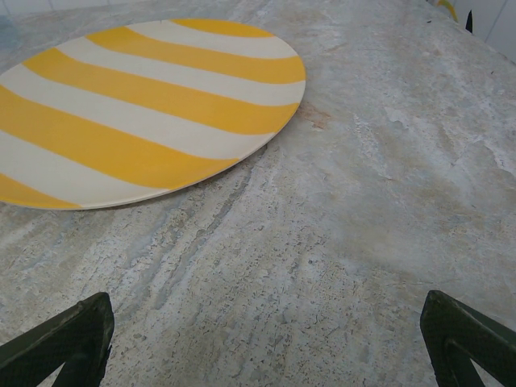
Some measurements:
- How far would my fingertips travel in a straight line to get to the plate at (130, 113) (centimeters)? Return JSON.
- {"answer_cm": 18.8}
